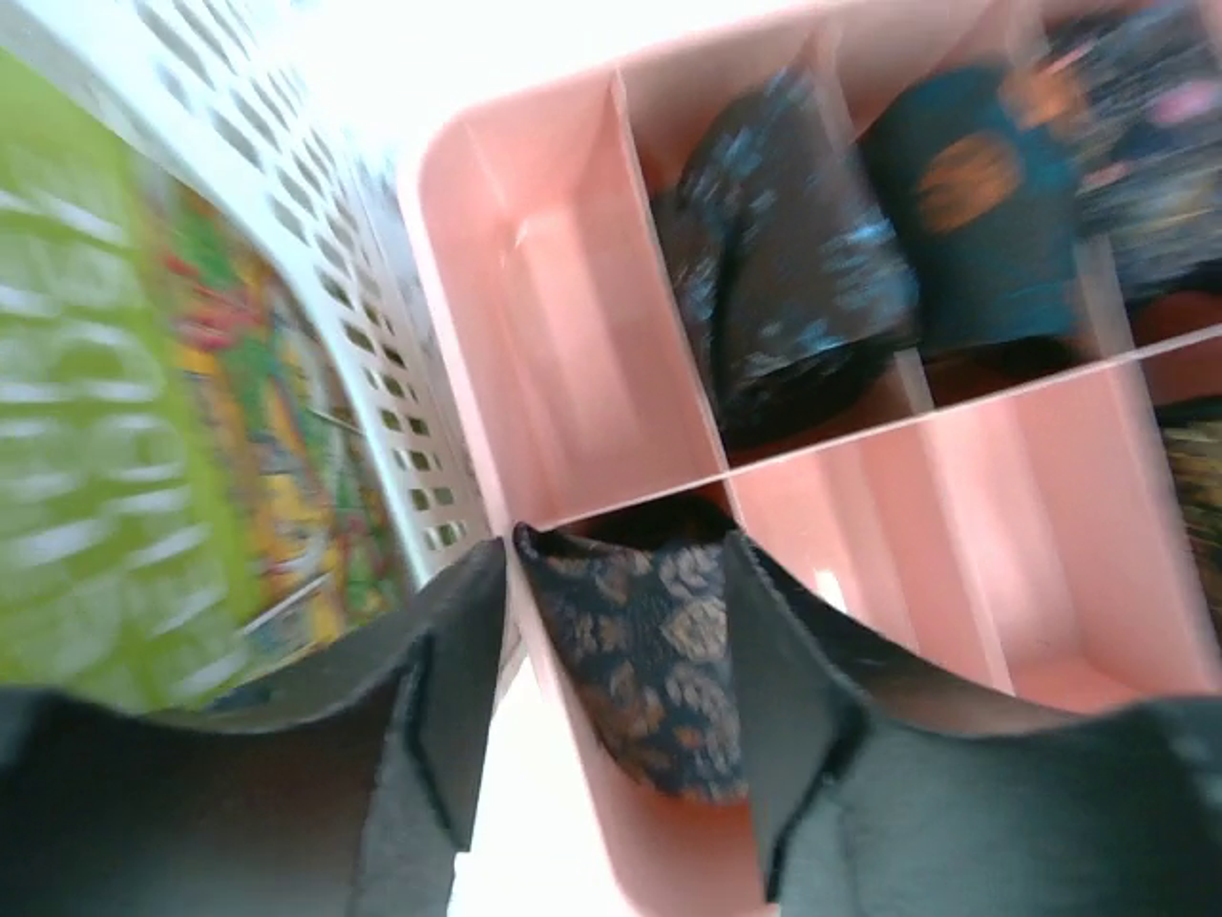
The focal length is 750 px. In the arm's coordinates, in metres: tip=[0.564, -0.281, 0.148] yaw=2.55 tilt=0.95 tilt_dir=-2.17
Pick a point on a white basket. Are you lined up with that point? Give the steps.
White basket: at (180, 75)
Spot straight below the gripper: (616, 547)
Offset right in the picture ≈ -0.089 m
Offset up in the picture ≈ 0.099 m
Picture right, in the arm's axes = (cos(yaw), sin(yaw)) = (cos(2.55), sin(2.55)) = (-0.830, 0.558)
Picture up, in the arm's axes = (-sin(yaw), cos(yaw)) = (-0.558, -0.830)
Move = offset right * picture right + offset up * picture up = -0.089 * (-0.830, 0.558) + 0.099 * (-0.558, -0.830) = (0.019, -0.132) m
New position = tip + move = (0.564, -0.281) + (0.019, -0.132) = (0.583, -0.413) m
Length of the move = sqrt(0.019^2 + (-0.132)^2) = 0.133 m
Lined up (within 0.02 m)? 0.133 >= 0.02, so no
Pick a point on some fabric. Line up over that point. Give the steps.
Fabric: at (631, 600)
Spot straight below the gripper: (616, 547)
Offset right in the picture ≈ 0.004 m
Offset up in the picture ≈ -0.013 m
Picture right, in the arm's axes = (cos(yaw), sin(yaw)) = (cos(2.55), sin(2.55)) = (-0.830, 0.558)
Picture up, in the arm's axes = (-sin(yaw), cos(yaw)) = (-0.558, -0.830)
Move = offset right * picture right + offset up * picture up = 0.004 * (-0.830, 0.558) + (-0.013) * (-0.558, -0.830) = (0.004, 0.013) m
New position = tip + move = (0.564, -0.281) + (0.004, 0.013) = (0.568, -0.268) m
Length of the move = sqrt(0.004^2 + 0.013^2) = 0.014 m
Lined up already (within 0.02 m)? 0.014 < 0.02, so yes
